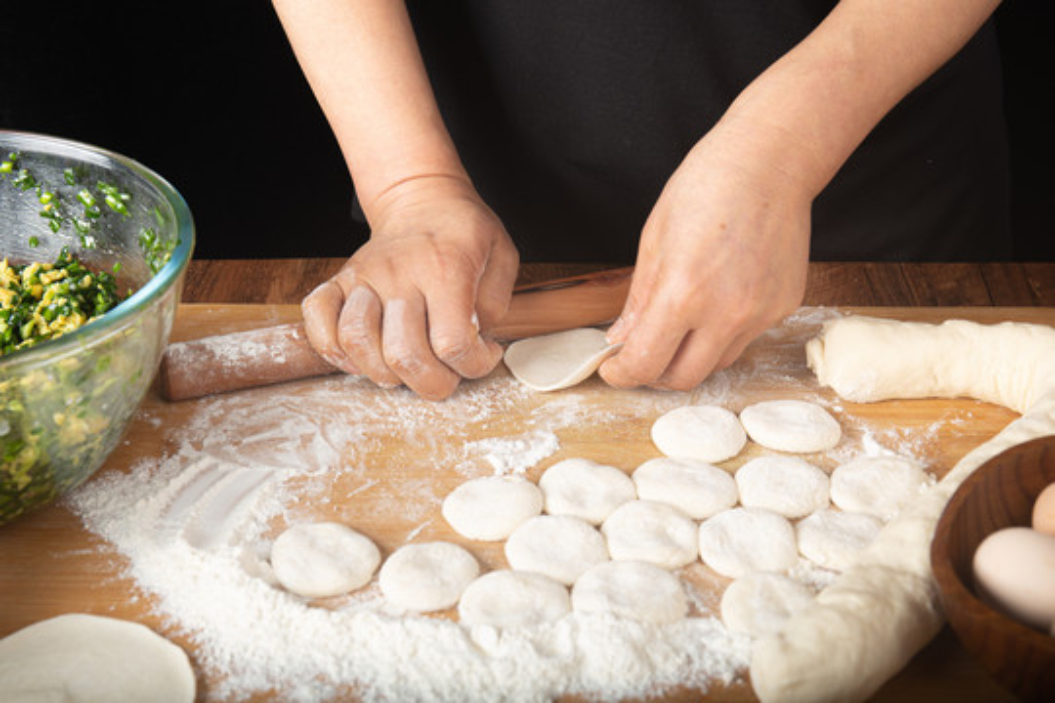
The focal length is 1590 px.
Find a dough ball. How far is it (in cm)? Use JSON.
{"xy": [512, 600], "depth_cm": 74.9}
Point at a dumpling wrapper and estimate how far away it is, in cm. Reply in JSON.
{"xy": [559, 358], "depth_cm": 90.5}
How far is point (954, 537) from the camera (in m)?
0.691
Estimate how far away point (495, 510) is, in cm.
79.9
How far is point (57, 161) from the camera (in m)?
0.859
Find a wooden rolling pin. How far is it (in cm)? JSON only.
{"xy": [303, 362], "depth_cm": 88.5}
